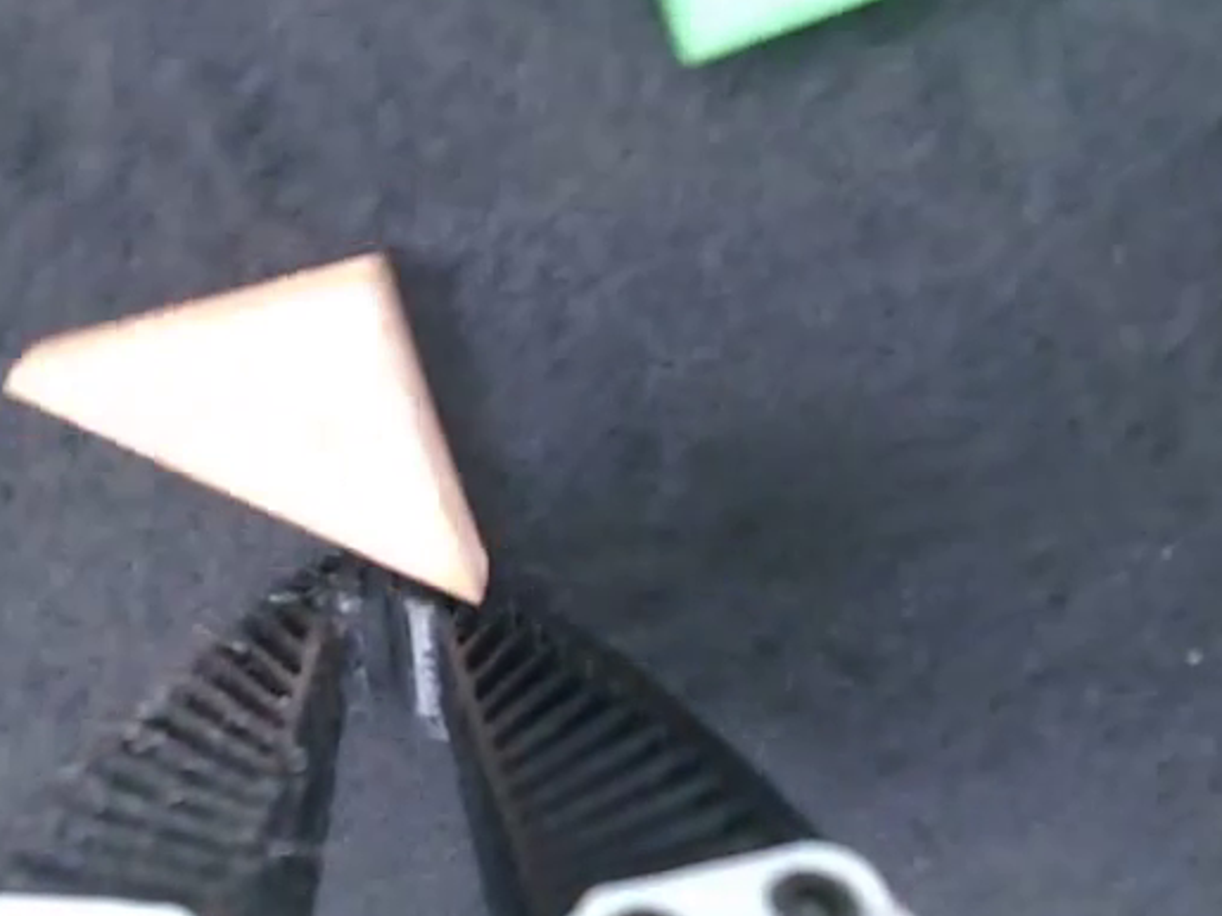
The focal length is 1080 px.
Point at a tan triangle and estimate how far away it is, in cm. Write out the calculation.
Location: (271, 411)
Edge pixels: (239, 499), (348, 259)
Size in pixels = √((348 − 239)² + (499 − 259)²) = 264 px
Physical size ≈ 2.4 cm
Depth = focal length × physical size / size in pixels = 1080 × 2.4 / 264 = 9.8 cm
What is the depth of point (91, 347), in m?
0.09
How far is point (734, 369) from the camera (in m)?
0.10
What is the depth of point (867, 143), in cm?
8.6
